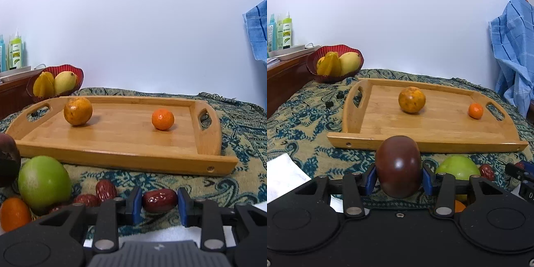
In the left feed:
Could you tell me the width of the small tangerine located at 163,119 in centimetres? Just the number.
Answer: 3.7
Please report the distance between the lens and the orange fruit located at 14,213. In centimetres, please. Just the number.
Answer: 12.4
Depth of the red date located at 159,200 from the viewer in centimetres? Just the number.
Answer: 12.8
